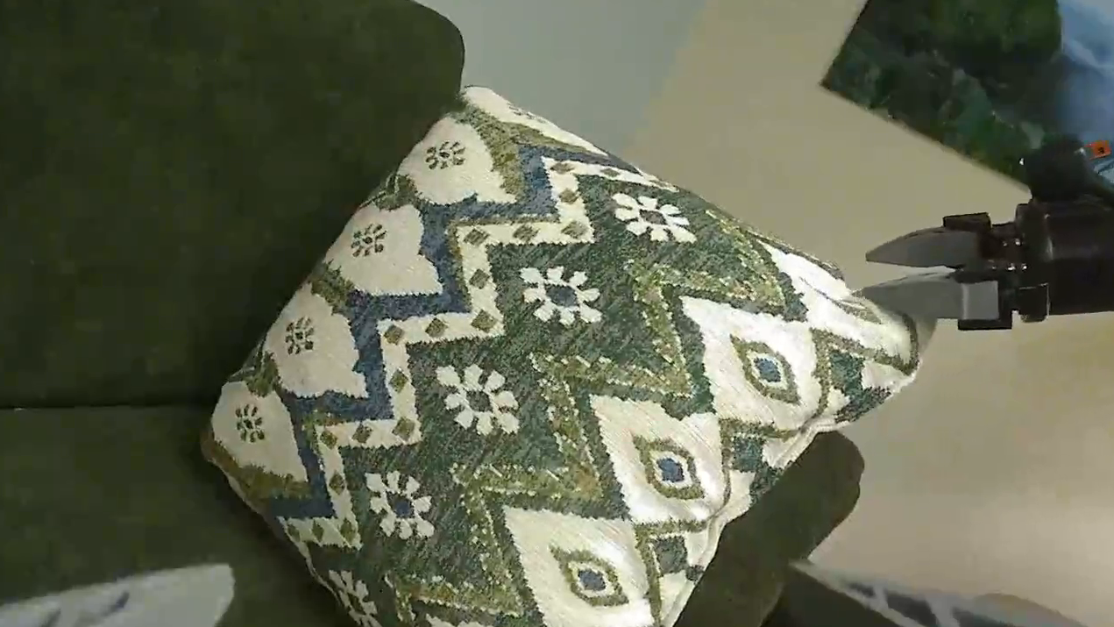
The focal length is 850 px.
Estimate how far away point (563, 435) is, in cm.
51.7
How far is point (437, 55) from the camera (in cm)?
96.9
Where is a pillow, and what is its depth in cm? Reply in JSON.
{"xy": [505, 425], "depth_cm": 52.7}
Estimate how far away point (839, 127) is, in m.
1.669
